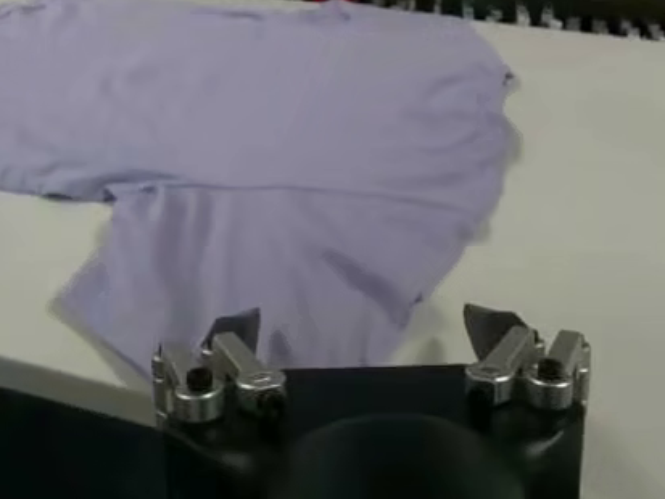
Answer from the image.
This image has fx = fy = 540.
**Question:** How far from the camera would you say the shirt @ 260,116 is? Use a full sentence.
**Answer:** From where the picture was taken, the shirt @ 260,116 is about 41.7 cm away.

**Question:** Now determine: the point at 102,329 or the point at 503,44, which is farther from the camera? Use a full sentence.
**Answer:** From the camera's viewpoint, the farther of the point at 102,329 and the point at 503,44 is the point at 503,44.

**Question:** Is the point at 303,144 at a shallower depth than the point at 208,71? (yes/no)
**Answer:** yes

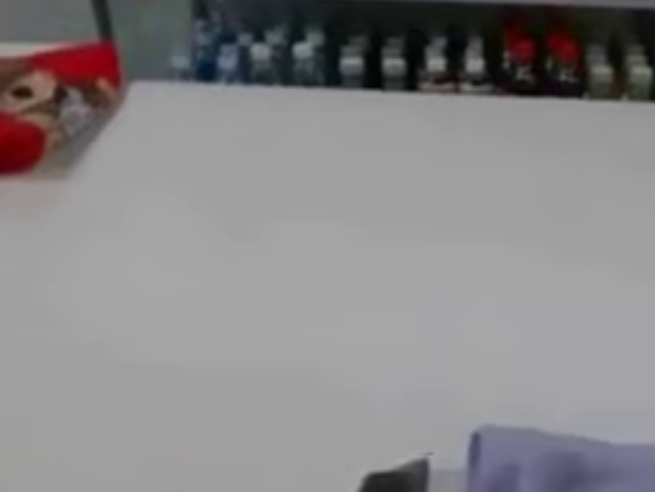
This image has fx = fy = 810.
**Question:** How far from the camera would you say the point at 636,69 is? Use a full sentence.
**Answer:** From where the picture was taken, the point at 636,69 is about 135.7 cm away.

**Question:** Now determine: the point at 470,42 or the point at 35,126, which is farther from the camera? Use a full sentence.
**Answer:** From the camera's viewpoint, the farther of the point at 470,42 and the point at 35,126 is the point at 470,42.

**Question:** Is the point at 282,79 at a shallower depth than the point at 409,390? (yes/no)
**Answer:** no

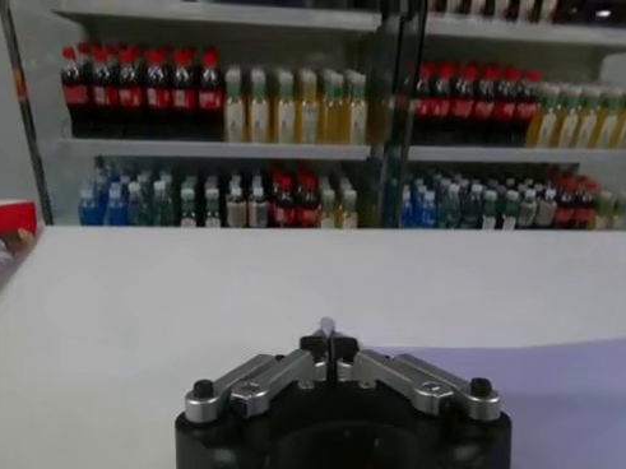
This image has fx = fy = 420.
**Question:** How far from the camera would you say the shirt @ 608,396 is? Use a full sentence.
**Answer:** From where the picture was taken, the shirt @ 608,396 is about 28.7 cm away.

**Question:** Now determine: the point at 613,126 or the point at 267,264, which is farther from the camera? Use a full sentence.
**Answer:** From the camera's viewpoint, the farther of the point at 613,126 and the point at 267,264 is the point at 613,126.

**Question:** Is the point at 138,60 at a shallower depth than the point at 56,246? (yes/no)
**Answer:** no

